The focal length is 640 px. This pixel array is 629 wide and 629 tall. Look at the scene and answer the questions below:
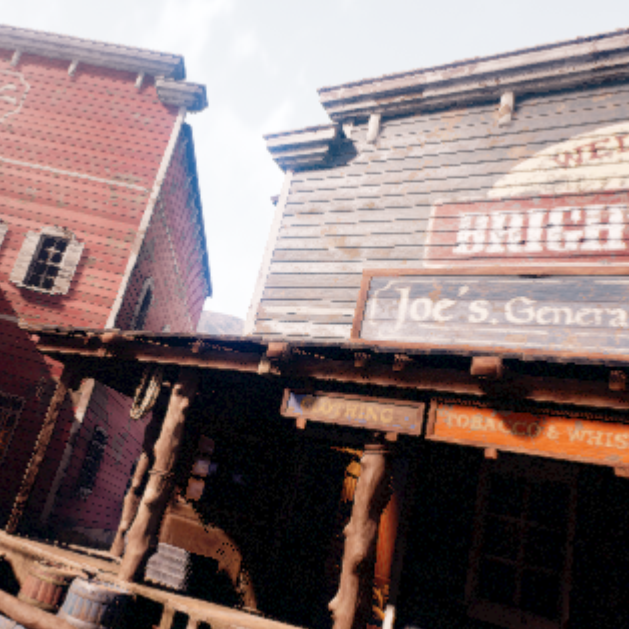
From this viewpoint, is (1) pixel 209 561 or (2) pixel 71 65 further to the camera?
(2) pixel 71 65

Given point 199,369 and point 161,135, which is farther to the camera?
point 161,135

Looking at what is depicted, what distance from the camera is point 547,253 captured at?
8462 millimetres

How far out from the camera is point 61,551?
771 cm

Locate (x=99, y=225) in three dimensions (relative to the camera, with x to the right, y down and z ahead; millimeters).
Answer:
(-5259, -2173, 14811)

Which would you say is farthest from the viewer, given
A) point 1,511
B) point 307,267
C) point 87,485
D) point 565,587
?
point 87,485

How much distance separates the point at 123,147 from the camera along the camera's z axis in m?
15.6

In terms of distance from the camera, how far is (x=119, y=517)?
64.6 ft

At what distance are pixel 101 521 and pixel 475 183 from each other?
45.2 feet

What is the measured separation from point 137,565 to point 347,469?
18.4ft

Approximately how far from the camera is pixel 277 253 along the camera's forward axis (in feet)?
33.4

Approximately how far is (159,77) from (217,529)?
479 inches

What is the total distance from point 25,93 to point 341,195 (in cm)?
1073

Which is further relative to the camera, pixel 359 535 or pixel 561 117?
pixel 561 117

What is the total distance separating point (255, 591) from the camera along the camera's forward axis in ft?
26.1

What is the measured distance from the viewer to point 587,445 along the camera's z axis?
5548mm

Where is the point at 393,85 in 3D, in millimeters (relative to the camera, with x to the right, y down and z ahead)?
(1133, -3556, 10197)

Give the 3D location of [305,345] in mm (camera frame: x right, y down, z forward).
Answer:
(-140, 305, 6564)

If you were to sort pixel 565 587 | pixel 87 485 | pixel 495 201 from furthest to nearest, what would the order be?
1. pixel 87 485
2. pixel 495 201
3. pixel 565 587

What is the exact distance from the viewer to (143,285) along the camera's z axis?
51.8ft

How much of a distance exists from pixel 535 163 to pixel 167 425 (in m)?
5.87

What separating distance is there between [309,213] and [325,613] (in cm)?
657

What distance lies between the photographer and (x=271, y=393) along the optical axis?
361 inches
